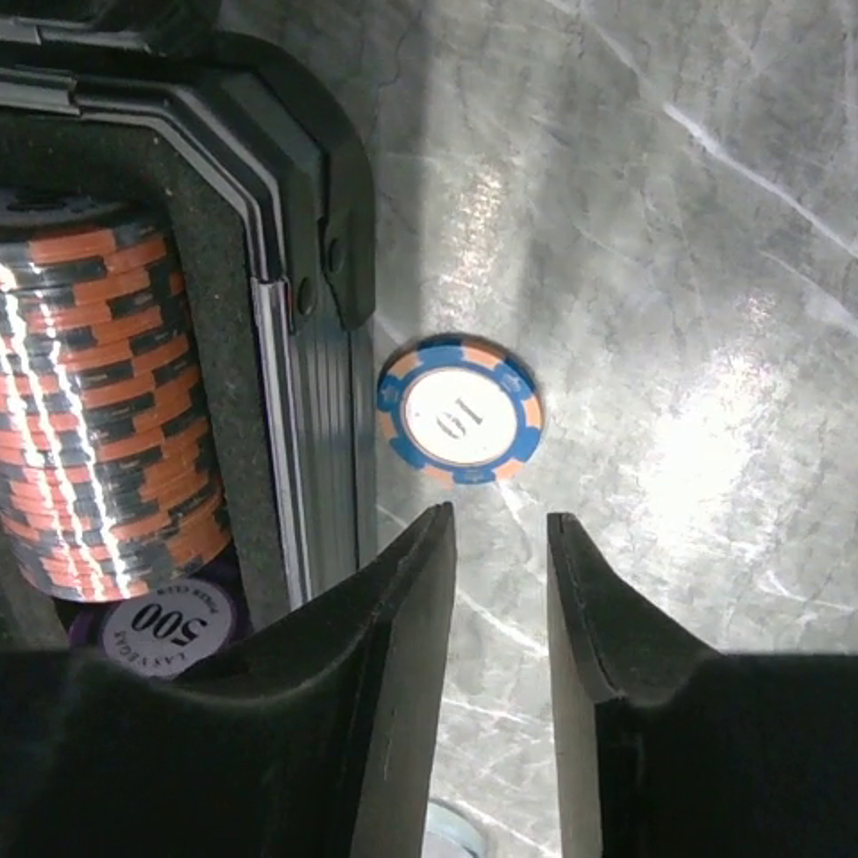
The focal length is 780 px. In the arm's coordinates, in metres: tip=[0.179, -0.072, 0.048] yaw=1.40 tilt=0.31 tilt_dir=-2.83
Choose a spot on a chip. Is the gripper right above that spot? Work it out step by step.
Chip: at (458, 397)
Where the gripper would land: (529, 408)
Offset right in the picture ≈ -0.017 m
Offset up in the picture ≈ 0.001 m
Picture right, in the arm's axes = (cos(yaw), sin(yaw)) = (cos(1.40), sin(1.40)) = (0.170, 0.985)
Picture up, in the arm's axes = (-sin(yaw), cos(yaw)) = (-0.985, 0.170)
Move = offset right × picture right + offset up × picture up = -0.017 × (0.170, 0.985) + 0.001 × (-0.985, 0.170) = (-0.004, -0.017) m
New position = tip + move = (0.179, -0.072) + (-0.004, -0.017) = (0.175, -0.089) m
Length of the move = √((-0.004)² + (-0.017)²) = 0.017 m
Lined up (within 0.02 m)? 0.017 < 0.02, so yes
